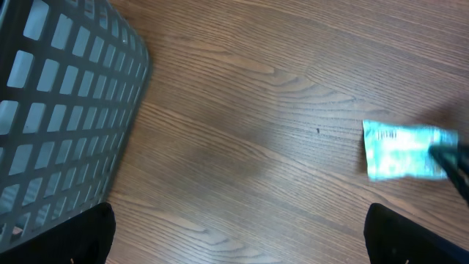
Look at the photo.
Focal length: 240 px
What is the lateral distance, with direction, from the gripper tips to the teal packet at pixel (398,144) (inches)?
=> 9.2 inches to the right
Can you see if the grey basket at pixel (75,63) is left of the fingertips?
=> Yes
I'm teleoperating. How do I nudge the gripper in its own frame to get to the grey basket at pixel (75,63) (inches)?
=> 5.8 inches to the left / 1.3 inches up / 6.0 inches forward
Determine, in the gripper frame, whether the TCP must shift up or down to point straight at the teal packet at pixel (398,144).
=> Down
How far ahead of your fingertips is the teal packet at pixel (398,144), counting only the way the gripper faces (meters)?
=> 0.226 meters
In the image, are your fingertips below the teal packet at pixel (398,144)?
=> Yes
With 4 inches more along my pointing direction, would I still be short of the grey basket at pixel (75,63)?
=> Yes
